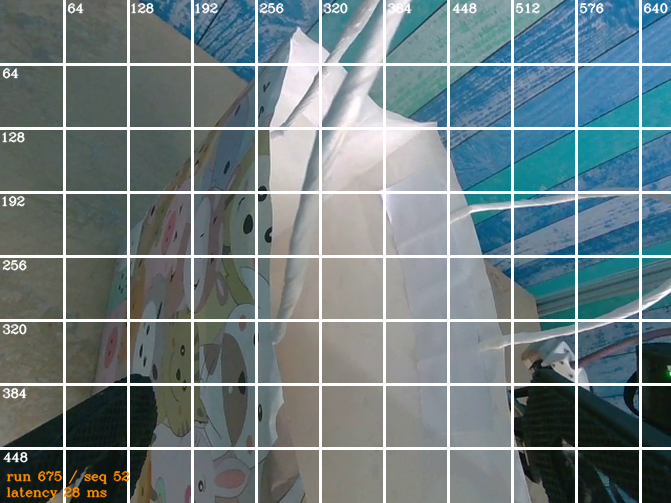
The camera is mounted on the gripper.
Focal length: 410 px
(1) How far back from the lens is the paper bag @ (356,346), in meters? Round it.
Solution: 0.27 metres.
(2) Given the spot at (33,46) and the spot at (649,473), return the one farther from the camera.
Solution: The spot at (33,46).
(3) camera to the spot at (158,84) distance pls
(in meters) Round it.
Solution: 0.45 metres.
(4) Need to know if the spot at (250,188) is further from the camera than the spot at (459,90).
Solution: No.
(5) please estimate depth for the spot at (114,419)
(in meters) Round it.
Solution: 0.08 metres.
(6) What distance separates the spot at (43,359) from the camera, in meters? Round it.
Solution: 0.29 metres.
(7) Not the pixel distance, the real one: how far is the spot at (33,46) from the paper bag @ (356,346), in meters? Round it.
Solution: 0.40 metres.
